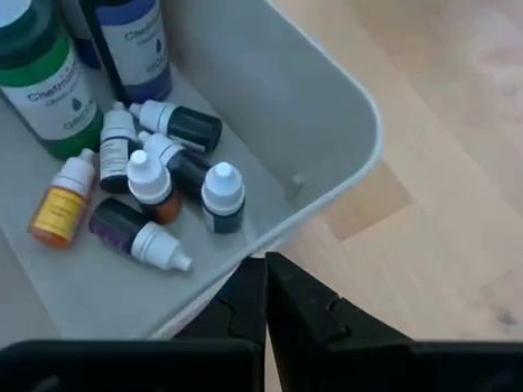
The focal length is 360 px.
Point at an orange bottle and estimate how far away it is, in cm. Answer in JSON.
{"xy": [59, 213], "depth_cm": 16.7}
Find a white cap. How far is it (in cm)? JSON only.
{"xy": [74, 178], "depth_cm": 17.3}
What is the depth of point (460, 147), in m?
0.209
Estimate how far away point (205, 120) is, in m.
0.189
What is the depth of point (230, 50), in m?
0.168
